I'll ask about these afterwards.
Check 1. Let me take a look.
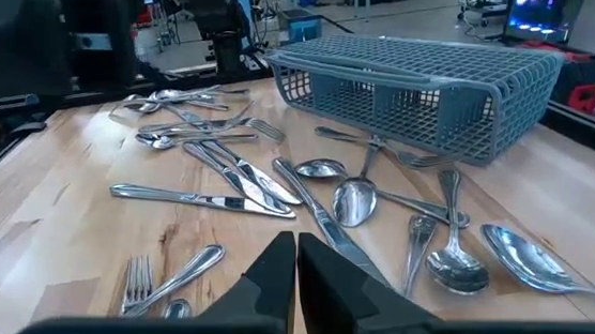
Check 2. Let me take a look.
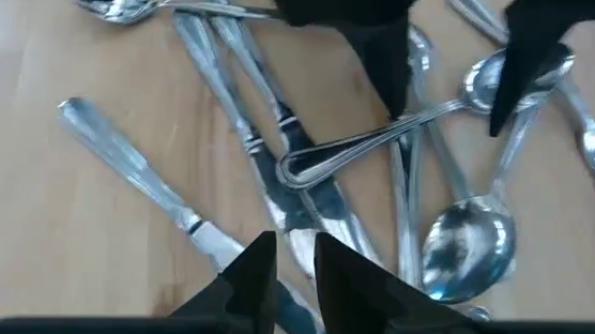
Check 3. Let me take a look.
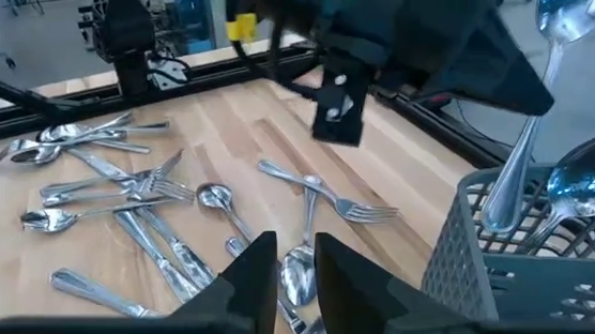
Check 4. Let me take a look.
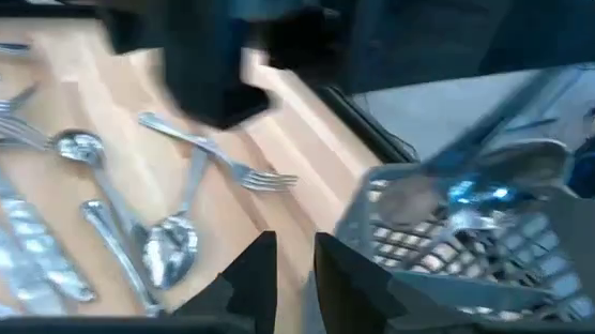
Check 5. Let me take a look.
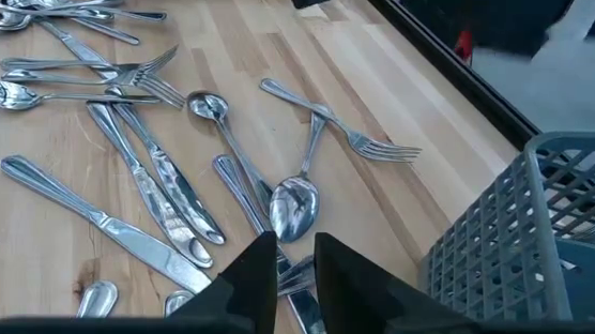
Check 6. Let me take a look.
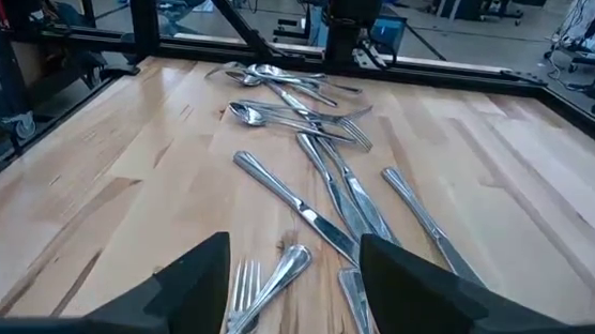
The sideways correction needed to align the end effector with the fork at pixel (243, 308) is 1.0 in left.
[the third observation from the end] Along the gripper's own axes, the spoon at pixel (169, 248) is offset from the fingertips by 3.5 in left, 3.5 in down and 5.9 in forward.
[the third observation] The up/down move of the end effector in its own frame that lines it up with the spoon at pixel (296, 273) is 5.5 in down.
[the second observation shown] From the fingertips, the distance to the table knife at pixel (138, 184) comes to 4.7 in.
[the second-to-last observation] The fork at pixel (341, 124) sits 14.6 in from the camera.
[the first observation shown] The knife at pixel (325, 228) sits 7.8 in from the gripper's fingertips.
